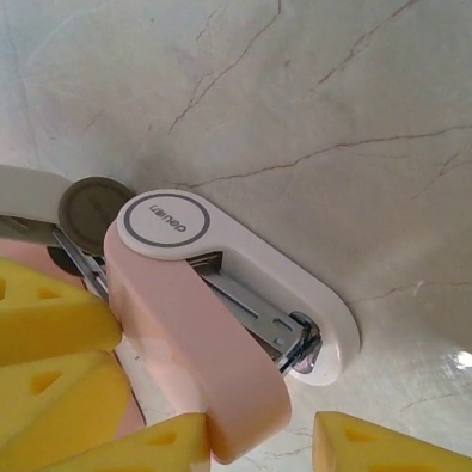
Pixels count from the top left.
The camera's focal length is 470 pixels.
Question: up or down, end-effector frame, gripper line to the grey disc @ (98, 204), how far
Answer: 2.5 cm up.

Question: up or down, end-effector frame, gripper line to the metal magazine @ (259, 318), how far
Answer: 1.3 cm up.

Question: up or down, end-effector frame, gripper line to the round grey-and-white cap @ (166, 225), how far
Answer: 2.9 cm up.

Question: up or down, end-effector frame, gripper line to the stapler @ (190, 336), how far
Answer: 1.7 cm up.

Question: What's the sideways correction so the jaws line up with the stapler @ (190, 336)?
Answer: 1.4 cm left.

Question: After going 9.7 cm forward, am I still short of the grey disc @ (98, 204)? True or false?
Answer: False.

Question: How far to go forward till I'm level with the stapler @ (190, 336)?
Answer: 1.0 cm.

